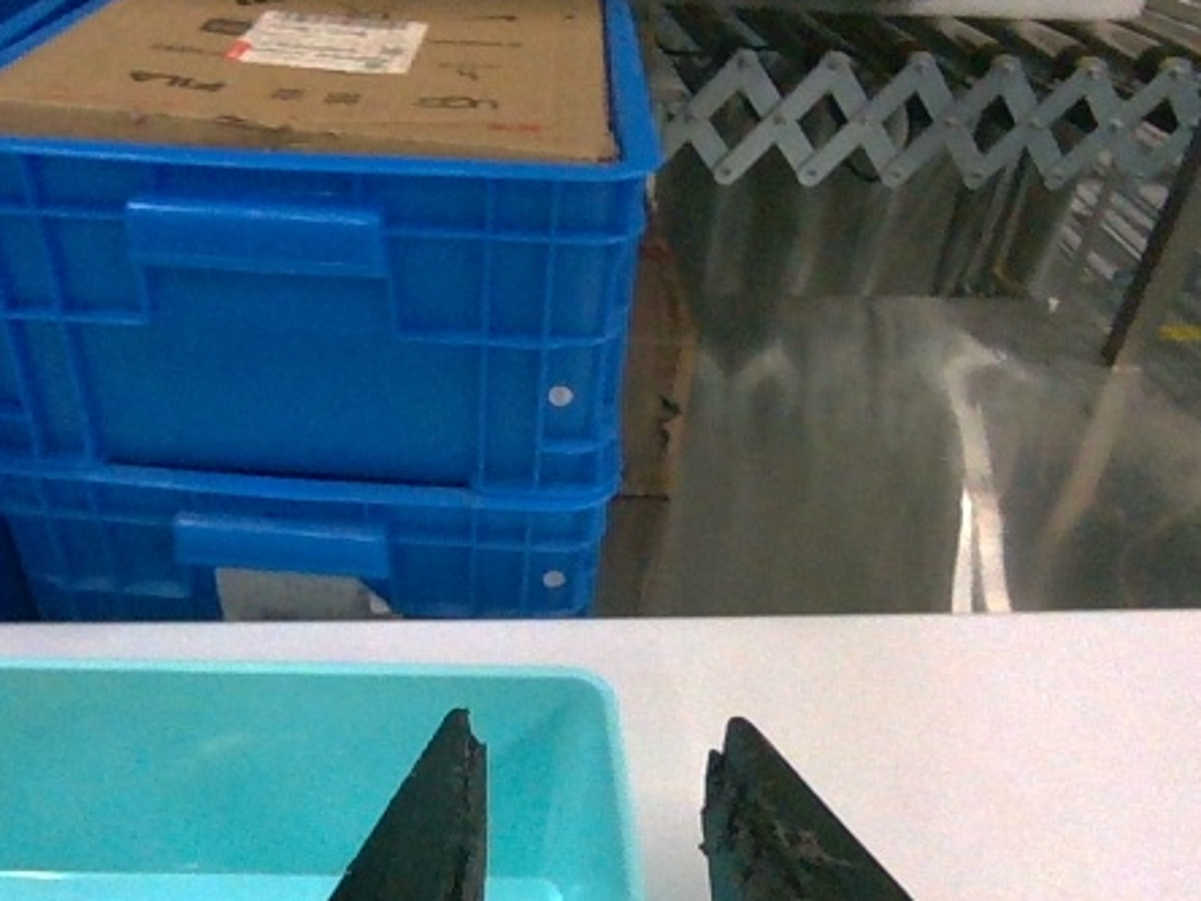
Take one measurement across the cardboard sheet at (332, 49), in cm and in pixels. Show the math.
True span ≈ 28.9 cm
Opposite edges: (59, 36), (604, 63)
Span in the image = √((604 - 59)² + (63 - 36)²) = 546 px
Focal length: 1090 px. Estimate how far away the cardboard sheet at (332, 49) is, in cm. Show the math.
Depth = focal length · true span / span in the image = 1090 · 28.9 / 546 = 57.7 cm
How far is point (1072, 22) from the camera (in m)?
1.270
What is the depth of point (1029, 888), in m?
0.416
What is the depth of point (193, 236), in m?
0.439
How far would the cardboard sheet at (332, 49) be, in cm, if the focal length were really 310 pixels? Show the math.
Depth = focal length · true span / span in the image = 310 · 28.9 / 546 = 16.4 cm
